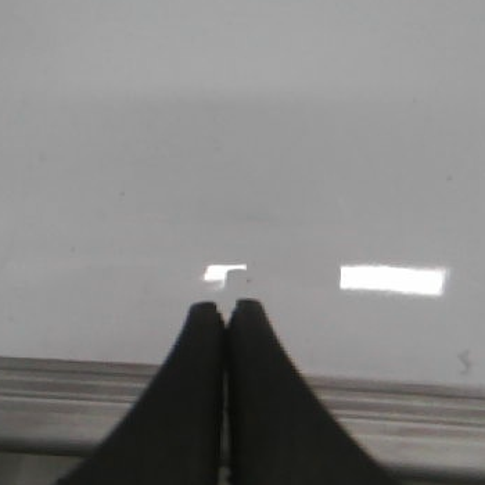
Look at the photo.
Which gripper-frame move puts the fingers right at the whiteboard at pixel (197, 97)? Measure in centimeters.
Answer:
left: 0.8 centimetres, then up: 2.8 centimetres, then forward: 6.5 centimetres
